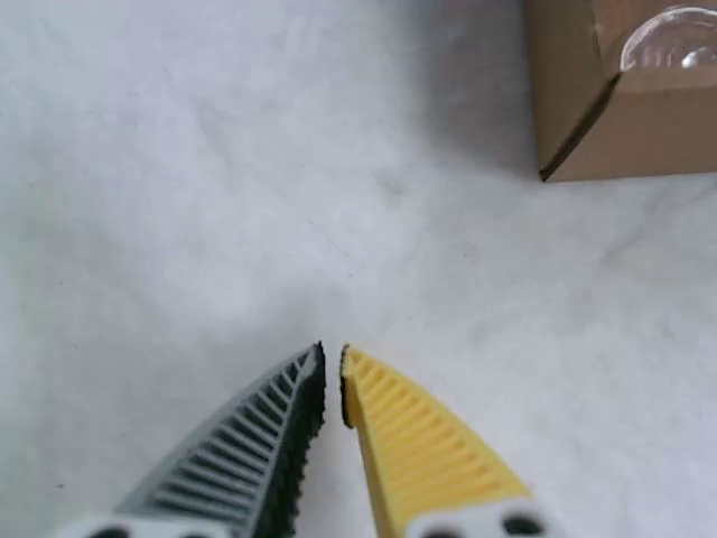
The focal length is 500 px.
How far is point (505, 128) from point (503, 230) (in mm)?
38

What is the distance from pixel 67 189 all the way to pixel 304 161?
0.092 metres

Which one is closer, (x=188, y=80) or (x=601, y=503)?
(x=601, y=503)

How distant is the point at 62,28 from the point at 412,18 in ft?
0.476

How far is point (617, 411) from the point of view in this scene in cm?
16.2

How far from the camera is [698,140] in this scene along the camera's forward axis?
0.147m

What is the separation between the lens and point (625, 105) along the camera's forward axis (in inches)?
5.06

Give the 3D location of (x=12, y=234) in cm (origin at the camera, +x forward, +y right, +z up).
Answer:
(19.4, -13.3, 1.3)

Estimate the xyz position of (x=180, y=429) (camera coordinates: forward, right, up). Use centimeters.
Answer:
(17.5, -6.2, -5.5)

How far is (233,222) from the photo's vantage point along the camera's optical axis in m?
0.188

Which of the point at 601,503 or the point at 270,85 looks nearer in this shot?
the point at 601,503

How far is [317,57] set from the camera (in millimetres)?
197

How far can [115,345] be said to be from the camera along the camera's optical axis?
183mm

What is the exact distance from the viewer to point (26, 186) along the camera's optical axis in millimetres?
197

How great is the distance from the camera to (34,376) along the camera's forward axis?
0.184 meters

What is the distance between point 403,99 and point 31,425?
0.589ft

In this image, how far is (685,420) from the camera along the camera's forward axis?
0.525ft

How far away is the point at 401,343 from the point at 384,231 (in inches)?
1.59

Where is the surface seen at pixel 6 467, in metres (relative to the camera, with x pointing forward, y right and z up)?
(0.179, -0.126, -0.070)

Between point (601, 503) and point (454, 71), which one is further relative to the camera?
point (454, 71)

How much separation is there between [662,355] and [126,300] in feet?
0.609
